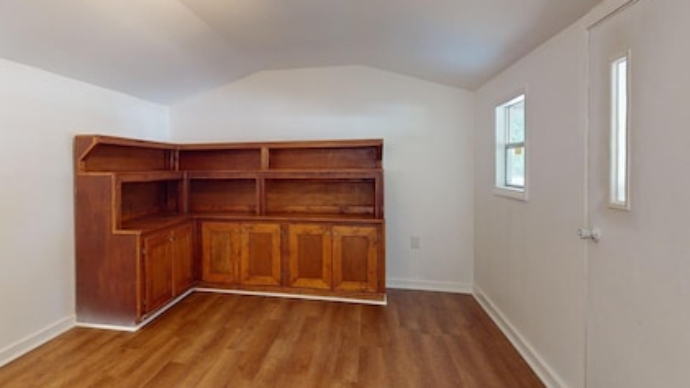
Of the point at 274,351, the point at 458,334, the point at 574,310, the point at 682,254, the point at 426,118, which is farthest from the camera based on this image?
the point at 426,118

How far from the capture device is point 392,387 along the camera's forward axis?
2.65 m

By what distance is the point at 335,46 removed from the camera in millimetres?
3705

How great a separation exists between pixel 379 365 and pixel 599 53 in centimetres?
226

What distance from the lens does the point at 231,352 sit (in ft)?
9.55

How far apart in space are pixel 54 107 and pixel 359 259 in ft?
10.1

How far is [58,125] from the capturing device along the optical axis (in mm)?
2898

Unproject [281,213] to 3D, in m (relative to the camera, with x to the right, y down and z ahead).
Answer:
(-0.76, 0.21, 4.48)

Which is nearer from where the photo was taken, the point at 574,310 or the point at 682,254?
the point at 682,254

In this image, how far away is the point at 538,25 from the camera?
2.54 meters

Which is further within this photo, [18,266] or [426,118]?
[426,118]

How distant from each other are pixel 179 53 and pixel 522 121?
3046 mm

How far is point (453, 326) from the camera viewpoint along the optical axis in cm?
371

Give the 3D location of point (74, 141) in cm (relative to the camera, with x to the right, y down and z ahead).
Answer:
(-234, -45, 308)

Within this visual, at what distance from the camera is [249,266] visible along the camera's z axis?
4190 millimetres

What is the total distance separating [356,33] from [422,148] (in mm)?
1751

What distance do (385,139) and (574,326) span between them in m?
2.63

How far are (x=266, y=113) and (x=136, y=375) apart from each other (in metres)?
3.09

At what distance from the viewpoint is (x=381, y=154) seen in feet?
14.5

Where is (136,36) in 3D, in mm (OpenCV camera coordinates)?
(-1590, -1199, 2746)

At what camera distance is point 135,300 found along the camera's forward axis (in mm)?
3134

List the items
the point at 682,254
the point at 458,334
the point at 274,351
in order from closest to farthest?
the point at 682,254
the point at 274,351
the point at 458,334

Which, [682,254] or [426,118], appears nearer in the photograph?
[682,254]
